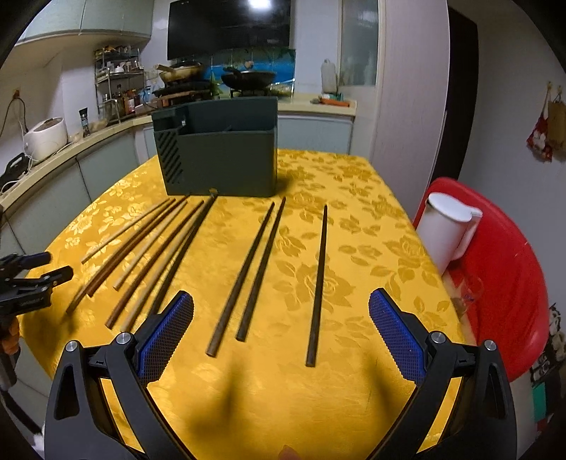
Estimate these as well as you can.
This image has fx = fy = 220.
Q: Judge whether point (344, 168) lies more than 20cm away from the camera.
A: yes
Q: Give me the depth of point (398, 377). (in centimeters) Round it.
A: roughly 13cm
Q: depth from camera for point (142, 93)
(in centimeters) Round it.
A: roughly 110cm
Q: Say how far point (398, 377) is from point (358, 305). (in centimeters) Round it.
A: roughly 8cm
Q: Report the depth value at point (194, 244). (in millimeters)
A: roughly 263mm
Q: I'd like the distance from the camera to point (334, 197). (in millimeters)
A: roughly 367mm
